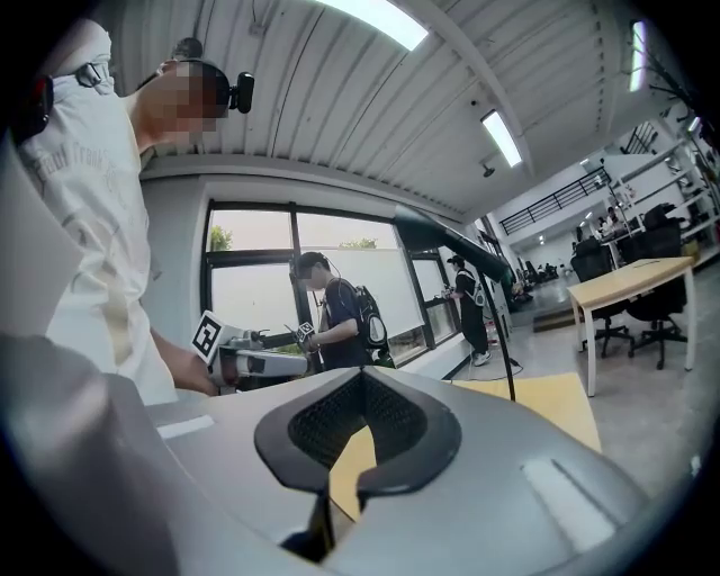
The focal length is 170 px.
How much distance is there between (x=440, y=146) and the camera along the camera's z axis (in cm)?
169.6

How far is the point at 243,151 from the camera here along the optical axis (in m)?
1.225

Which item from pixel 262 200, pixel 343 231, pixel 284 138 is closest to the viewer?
pixel 284 138

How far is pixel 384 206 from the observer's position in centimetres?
234.1

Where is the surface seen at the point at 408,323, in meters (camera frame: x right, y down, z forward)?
(0.635, 0.545, 2.312)

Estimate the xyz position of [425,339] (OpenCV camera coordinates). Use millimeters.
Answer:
(918, 808, 2367)

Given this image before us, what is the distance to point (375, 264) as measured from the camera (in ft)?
7.529

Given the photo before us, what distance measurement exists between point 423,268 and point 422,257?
0.195 m

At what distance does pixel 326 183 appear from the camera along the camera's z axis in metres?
1.803

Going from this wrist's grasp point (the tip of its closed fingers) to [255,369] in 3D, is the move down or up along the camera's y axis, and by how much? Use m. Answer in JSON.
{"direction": "down", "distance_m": 0.061}

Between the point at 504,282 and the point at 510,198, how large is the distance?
1866mm

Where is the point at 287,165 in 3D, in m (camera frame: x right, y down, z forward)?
(-0.808, -1.258, 1.481)

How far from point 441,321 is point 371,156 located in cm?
271.5

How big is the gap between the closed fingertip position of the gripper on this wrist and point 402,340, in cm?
230.4

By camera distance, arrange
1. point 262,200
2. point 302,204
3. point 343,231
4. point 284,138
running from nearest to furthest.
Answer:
point 284,138
point 262,200
point 302,204
point 343,231

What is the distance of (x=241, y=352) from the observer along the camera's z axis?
0.197 meters

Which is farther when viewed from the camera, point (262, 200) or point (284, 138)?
point (262, 200)

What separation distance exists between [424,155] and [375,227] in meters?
1.241

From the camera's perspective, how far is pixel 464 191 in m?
2.730

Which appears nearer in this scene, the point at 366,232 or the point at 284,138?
the point at 284,138

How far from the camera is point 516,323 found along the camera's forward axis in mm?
2814

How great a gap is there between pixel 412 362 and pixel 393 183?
2530 mm

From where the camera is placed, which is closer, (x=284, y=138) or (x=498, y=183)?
(x=284, y=138)

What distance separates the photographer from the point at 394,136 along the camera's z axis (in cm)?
150.9

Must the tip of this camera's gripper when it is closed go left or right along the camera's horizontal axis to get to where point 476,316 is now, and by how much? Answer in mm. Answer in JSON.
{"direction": "right", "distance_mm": 1574}

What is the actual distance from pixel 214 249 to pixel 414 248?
1871 mm

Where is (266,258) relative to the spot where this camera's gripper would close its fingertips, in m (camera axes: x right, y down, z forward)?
(-0.953, -0.315, 1.407)
